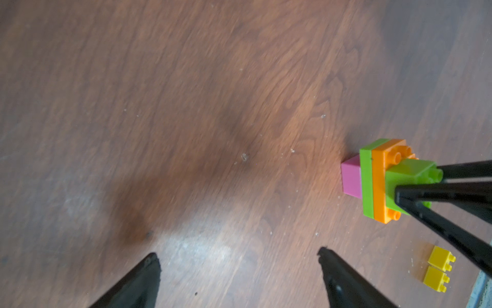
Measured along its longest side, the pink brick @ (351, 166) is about 3.5 cm.
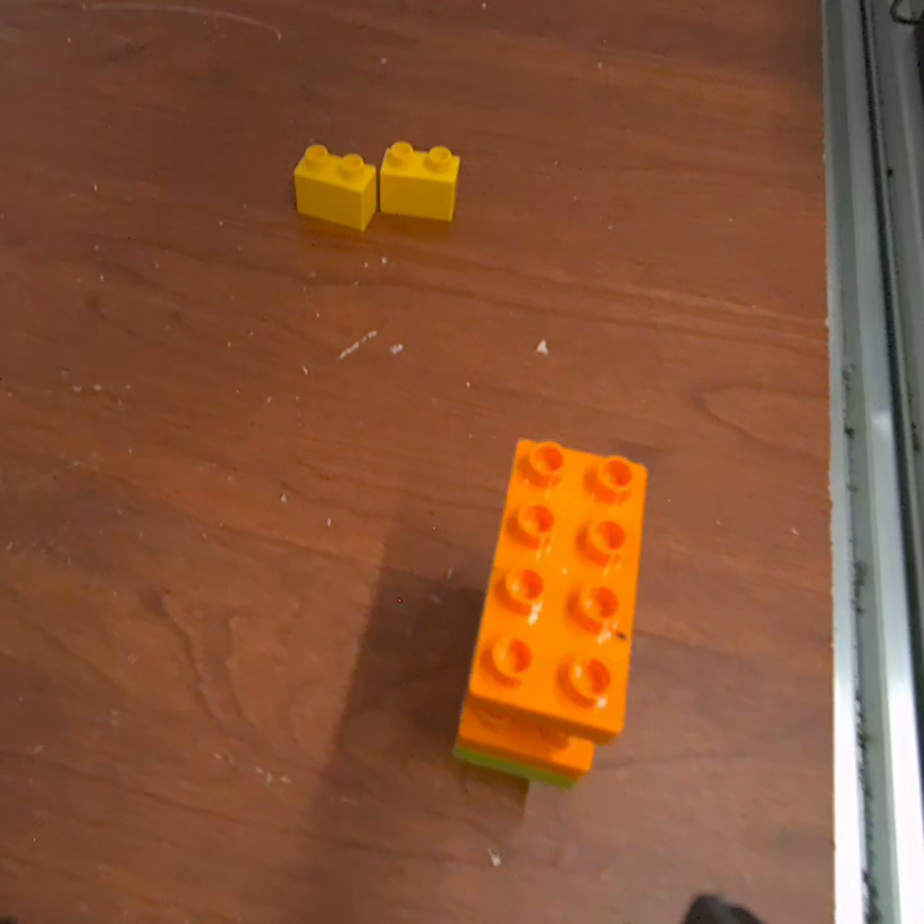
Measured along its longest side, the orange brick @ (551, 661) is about 6.5 cm.
